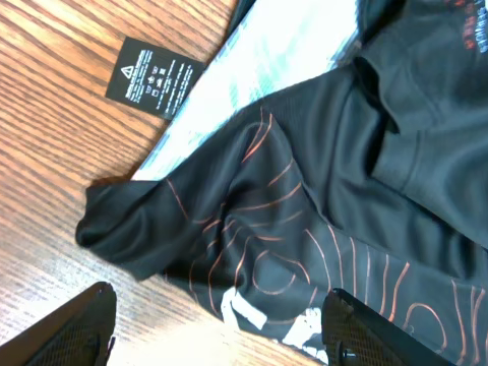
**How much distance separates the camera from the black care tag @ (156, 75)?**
approx. 15.5 cm

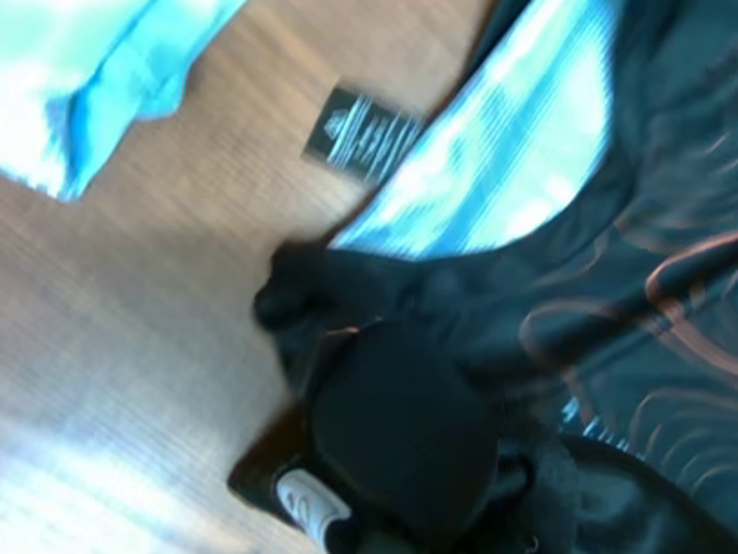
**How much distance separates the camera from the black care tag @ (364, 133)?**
approx. 22.1 cm

